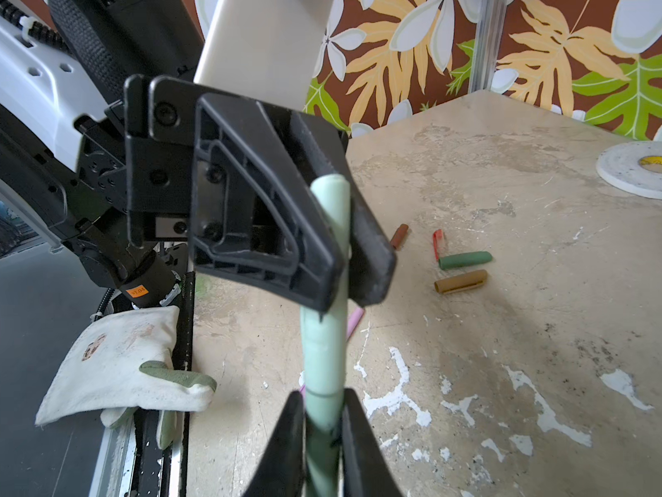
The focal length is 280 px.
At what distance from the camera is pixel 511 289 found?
12.51 inches

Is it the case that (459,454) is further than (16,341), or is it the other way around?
(16,341)

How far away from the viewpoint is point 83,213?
0.903 ft

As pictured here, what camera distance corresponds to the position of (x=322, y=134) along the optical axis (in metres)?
0.113

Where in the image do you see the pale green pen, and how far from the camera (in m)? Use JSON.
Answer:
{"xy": [323, 352], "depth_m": 0.086}

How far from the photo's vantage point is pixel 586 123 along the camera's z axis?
54.0cm

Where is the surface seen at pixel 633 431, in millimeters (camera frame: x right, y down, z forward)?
(227, 129, 223)

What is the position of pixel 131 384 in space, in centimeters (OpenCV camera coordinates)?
(-18.9, 12.0, 25.4)

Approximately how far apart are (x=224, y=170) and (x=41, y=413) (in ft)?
1.306

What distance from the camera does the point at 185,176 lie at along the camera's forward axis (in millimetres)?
116

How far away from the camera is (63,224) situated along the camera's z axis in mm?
269

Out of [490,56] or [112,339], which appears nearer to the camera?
[112,339]

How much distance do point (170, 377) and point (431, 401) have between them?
242 millimetres

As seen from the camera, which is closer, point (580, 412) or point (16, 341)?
point (580, 412)

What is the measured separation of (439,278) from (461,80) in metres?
0.585

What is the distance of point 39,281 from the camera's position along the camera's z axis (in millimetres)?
489

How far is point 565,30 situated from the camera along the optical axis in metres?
0.522

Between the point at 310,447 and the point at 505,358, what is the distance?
0.254 m
